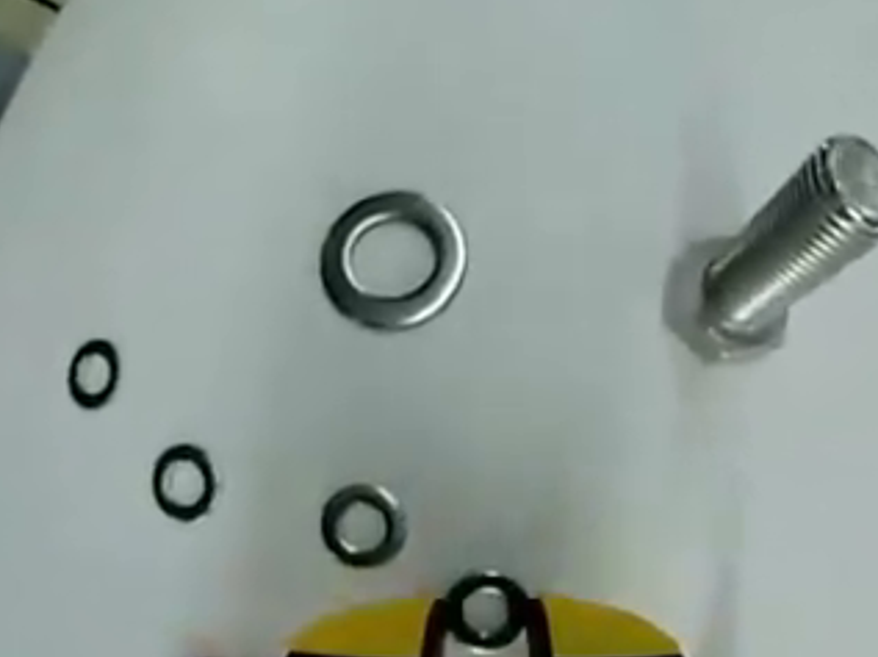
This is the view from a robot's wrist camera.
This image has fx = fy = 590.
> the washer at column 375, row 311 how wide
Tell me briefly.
The washer at column 375, row 311 is roughly 1.4 in across.
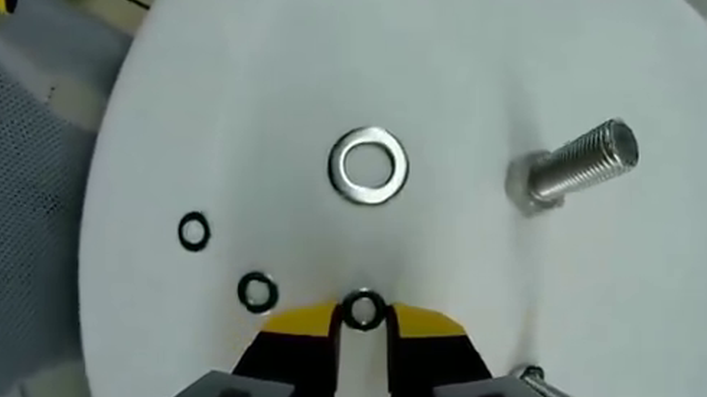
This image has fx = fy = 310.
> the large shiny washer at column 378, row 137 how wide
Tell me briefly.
The large shiny washer at column 378, row 137 is roughly 1.4 in across.
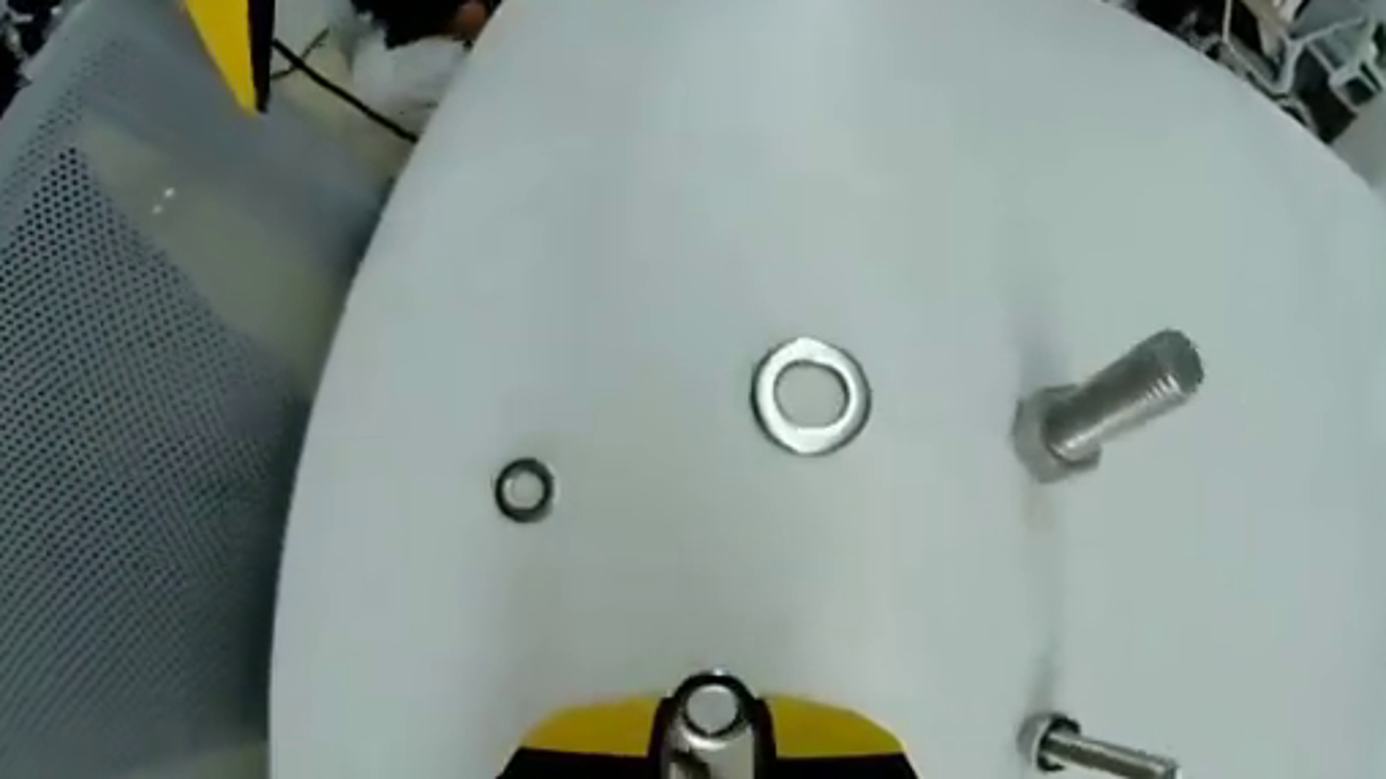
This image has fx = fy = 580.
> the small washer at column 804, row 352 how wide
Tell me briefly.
The small washer at column 804, row 352 is roughly 1.4 in across.
